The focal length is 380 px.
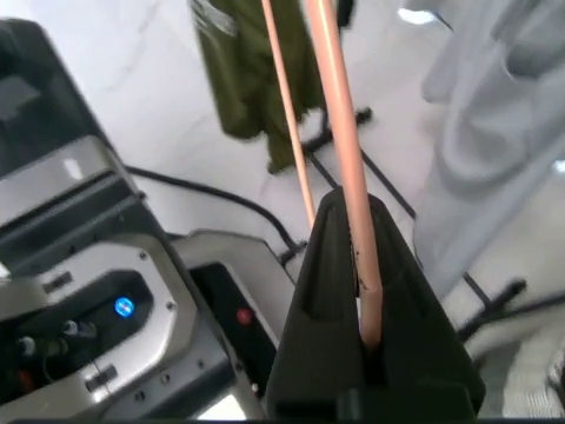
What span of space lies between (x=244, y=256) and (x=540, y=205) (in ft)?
3.204

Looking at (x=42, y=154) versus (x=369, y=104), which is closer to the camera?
(x=42, y=154)

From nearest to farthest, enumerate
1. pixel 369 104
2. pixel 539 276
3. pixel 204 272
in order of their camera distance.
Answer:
pixel 204 272
pixel 539 276
pixel 369 104

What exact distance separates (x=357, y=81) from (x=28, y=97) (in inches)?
44.12

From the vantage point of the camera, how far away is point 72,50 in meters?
1.422

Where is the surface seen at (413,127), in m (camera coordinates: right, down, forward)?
(0.462, -0.296, 1.290)

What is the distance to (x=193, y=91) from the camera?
134.1 centimetres

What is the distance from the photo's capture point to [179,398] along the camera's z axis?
360 mm

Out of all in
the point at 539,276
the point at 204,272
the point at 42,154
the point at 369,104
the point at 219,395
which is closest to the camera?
the point at 219,395

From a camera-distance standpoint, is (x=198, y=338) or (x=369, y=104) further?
(x=369, y=104)

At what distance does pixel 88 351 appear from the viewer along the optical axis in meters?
0.385

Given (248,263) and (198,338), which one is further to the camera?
(248,263)

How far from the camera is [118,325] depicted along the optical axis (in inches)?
15.47

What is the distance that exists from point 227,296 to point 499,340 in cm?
73.7

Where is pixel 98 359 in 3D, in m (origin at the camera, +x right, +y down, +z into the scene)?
(-0.170, 0.137, 0.367)

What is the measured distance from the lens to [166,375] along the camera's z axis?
1.212ft

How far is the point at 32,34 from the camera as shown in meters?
0.498

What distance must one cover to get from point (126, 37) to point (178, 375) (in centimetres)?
141.2

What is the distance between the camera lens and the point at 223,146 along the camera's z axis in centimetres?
125.4

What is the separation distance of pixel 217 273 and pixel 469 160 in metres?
0.551

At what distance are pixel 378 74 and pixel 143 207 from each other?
3.905 feet

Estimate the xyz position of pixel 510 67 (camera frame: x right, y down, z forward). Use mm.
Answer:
(239, -151, 373)

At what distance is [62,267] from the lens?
1.318 ft
